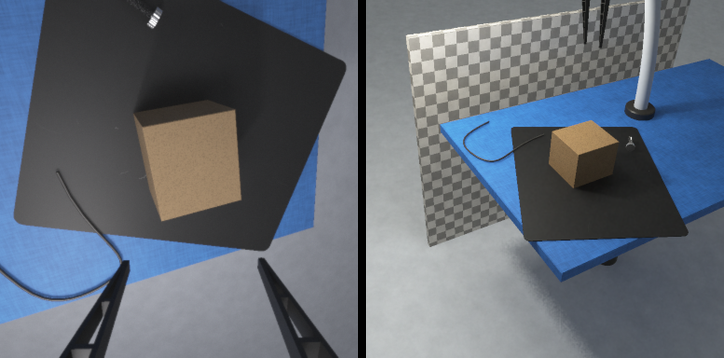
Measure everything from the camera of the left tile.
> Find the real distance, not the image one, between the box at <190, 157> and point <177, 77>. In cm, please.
About 12.9cm.
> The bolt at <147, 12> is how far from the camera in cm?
About 34.1cm.
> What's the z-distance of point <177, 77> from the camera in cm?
About 39.1cm.
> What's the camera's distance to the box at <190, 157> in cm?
About 33.0cm.
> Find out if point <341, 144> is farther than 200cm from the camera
No.
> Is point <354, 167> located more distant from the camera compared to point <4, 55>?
Yes.
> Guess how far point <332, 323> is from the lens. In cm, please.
About 179.7cm.
